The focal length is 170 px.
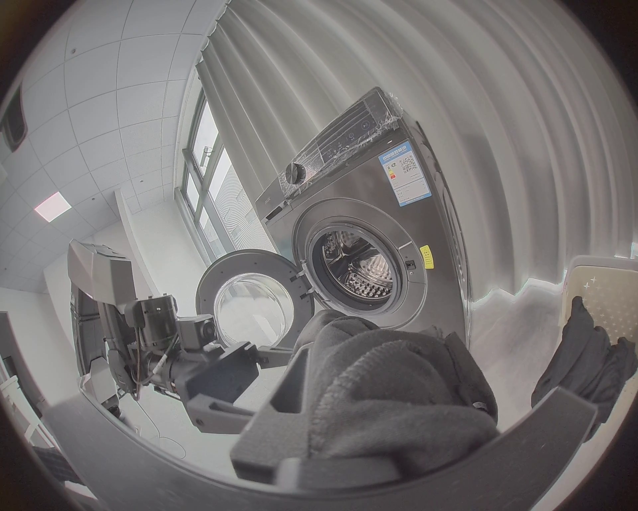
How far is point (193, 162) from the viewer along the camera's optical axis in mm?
2250

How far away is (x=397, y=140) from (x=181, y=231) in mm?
4385

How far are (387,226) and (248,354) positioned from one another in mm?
355

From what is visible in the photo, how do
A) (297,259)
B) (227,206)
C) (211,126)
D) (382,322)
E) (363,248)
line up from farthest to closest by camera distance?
1. (227,206)
2. (211,126)
3. (363,248)
4. (297,259)
5. (382,322)

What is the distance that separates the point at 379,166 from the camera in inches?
12.31

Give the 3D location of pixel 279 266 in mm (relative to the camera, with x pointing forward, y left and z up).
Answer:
(614, 143, -40)

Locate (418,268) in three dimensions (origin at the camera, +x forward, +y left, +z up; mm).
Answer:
(364, -227, -32)

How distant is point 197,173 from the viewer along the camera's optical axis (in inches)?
90.28

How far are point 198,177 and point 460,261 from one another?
3293mm

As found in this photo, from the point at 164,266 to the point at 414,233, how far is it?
4244mm

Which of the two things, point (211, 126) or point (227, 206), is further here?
point (227, 206)

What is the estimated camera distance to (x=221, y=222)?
8.174 feet

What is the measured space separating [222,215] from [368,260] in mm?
2497

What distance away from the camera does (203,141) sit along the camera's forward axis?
6.205ft

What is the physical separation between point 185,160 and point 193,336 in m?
3.429

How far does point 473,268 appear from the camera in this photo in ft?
1.904

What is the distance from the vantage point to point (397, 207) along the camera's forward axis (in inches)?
12.97

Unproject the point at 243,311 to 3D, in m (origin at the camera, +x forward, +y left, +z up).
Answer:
(0.602, 0.289, -0.214)

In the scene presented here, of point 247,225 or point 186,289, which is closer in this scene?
point 247,225

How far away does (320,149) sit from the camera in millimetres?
374

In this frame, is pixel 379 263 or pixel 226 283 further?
pixel 379 263

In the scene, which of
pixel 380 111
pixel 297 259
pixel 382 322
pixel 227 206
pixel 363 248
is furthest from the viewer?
pixel 227 206

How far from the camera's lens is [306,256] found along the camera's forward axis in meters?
0.615
